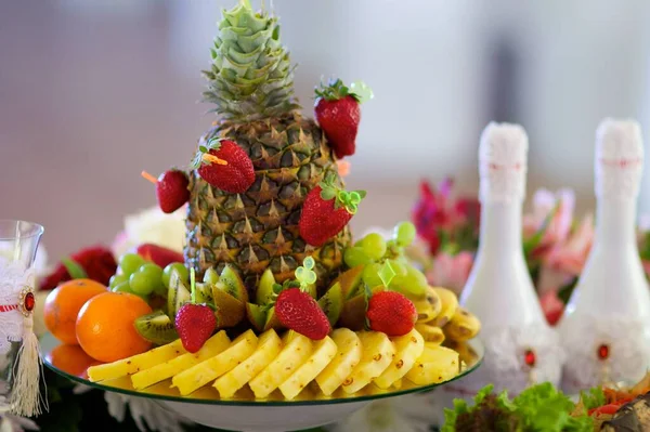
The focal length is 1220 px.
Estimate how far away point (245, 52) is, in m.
1.085
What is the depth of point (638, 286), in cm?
125.4
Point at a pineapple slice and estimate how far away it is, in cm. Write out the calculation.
Position in the image: (180, 363)
Edge pixels: (133, 385), (229, 339)
Size in pixels = √((229 − 133)² + (385 − 339)²) = 106 px
Physical size ≈ 8.7 cm
Distance from the camera = focal length × physical size / size in pixels = 1220 × 8.7 / 106 = 100.1 cm
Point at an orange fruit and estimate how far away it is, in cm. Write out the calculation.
Position in the image: (112, 326)
Edge pixels: (88, 354), (139, 297)
Size in pixels = √((139 − 88)² + (354 − 297)²) = 76 px
Physical size ≈ 6.7 cm
Distance from the camera = focal length × physical size / size in pixels = 1220 × 6.7 / 76 = 107.6 cm
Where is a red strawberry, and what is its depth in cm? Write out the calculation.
Position in the image: (339, 116)
Edge pixels: (334, 81), (345, 156)
Size in pixels = √((345 − 334)² + (156 − 81)²) = 76 px
Physical size ≈ 6.9 cm
Distance from the camera = focal length × physical size / size in pixels = 1220 × 6.9 / 76 = 110.8 cm
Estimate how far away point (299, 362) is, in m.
0.998
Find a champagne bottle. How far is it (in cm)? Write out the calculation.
Position in the image: (506, 275)
Edge pixels: (495, 123), (515, 392)
Size in pixels = √((515 − 495)² + (392 − 123)²) = 270 px
Physical size ≈ 27.7 cm
Distance from the camera = focal length × physical size / size in pixels = 1220 × 27.7 / 270 = 125.2 cm
